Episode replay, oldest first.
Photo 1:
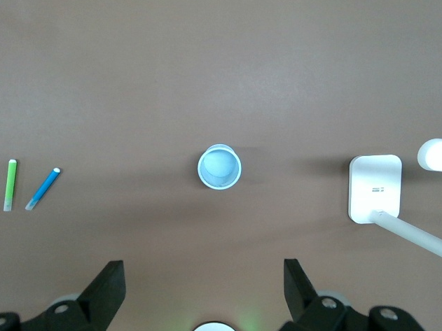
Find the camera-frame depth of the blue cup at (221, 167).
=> 0.654 metres
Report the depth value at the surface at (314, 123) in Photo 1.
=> 0.643 metres
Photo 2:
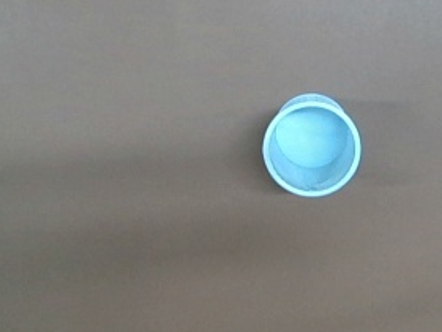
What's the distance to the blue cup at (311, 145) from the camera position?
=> 0.649 metres
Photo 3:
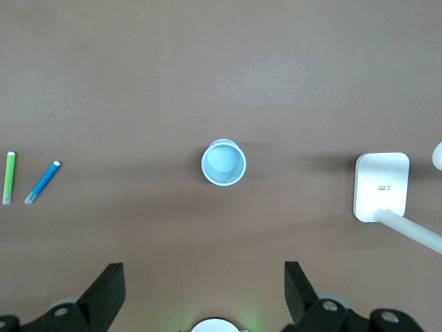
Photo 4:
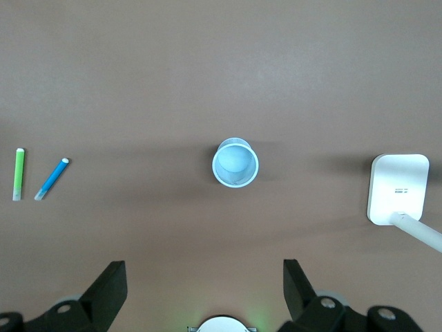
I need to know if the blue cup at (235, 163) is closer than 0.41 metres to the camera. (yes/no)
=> No
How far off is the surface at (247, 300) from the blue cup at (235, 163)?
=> 0.373 metres
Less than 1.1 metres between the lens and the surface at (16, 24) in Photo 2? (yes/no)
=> Yes
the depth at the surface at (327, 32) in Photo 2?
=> 0.631 metres
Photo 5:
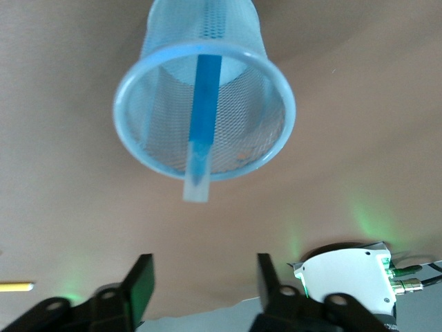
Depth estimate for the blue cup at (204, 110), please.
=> 0.162 metres
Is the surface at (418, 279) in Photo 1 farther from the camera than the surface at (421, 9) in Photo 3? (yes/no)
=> Yes
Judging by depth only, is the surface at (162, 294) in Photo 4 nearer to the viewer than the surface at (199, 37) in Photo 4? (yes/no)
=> No
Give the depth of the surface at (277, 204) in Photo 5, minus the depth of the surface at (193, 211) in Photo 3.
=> -0.296 metres
